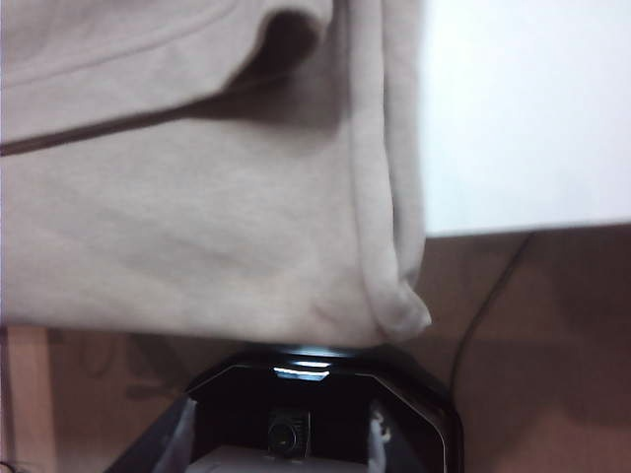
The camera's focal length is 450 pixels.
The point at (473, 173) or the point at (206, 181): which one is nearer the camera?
the point at (473, 173)

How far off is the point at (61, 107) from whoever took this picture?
16.8 cm

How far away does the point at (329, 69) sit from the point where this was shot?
12.9 cm

